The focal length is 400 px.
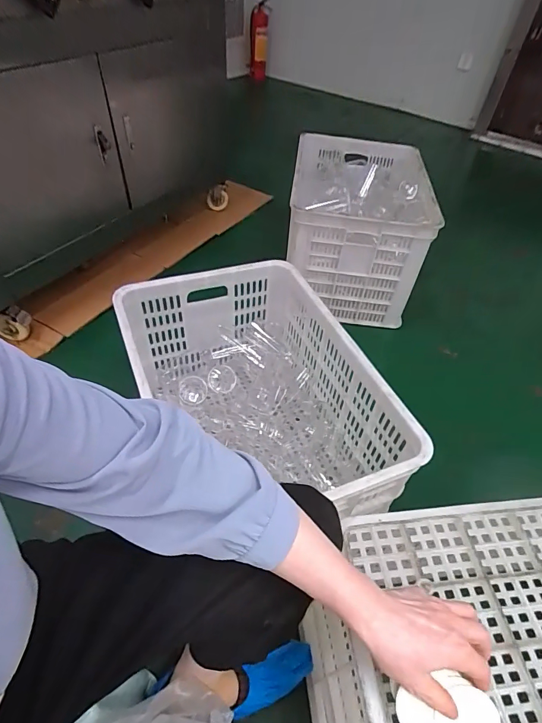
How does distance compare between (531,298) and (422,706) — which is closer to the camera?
(422,706)

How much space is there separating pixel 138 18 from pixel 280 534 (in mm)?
1151

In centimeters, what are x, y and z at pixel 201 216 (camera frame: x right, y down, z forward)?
(-26.6, -52.9, 163.5)

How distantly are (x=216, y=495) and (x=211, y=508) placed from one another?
0.013 meters

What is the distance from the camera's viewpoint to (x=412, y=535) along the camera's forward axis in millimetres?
493

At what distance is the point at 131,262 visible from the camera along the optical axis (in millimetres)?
1441

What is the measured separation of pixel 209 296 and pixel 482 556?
0.748m

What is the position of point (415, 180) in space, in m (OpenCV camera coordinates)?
(0.436, -0.520, 1.278)

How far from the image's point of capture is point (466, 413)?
201.5 centimetres

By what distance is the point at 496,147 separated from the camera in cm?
236.2

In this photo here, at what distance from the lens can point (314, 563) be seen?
0.340 metres

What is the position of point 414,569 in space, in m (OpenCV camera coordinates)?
(0.180, 0.264, 0.461)

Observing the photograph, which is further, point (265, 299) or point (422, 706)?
point (265, 299)

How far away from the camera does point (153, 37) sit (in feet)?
3.416

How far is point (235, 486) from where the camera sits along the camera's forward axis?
13.70 inches

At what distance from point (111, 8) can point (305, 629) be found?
4.294 ft

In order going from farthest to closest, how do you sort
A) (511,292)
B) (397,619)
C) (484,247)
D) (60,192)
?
(511,292) > (484,247) > (60,192) > (397,619)

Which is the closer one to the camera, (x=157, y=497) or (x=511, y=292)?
(x=157, y=497)

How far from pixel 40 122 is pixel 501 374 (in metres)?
2.012

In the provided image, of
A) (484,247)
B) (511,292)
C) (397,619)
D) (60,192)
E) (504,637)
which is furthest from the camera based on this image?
(511,292)

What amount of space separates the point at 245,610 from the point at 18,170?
4.312ft

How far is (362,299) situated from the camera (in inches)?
49.80

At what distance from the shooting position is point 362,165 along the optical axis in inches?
55.56
